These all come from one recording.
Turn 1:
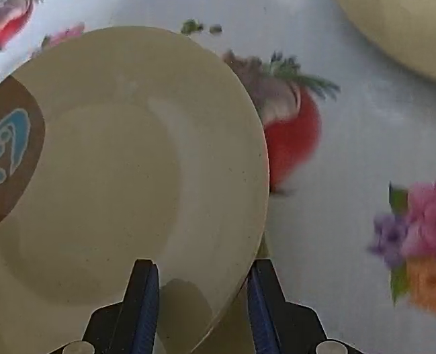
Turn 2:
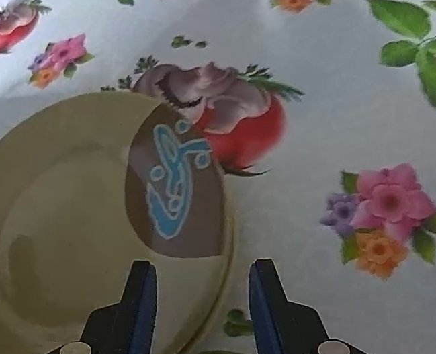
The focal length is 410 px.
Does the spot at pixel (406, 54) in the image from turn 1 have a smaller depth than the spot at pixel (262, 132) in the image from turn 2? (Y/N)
Y
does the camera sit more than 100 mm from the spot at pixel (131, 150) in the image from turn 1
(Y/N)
Y
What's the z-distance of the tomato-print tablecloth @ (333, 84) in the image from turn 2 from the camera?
217 mm
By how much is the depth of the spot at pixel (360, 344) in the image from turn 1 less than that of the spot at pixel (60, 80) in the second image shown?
133 mm
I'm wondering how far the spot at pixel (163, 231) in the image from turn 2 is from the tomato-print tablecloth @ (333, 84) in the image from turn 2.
124 mm
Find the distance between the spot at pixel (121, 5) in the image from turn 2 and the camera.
301 mm
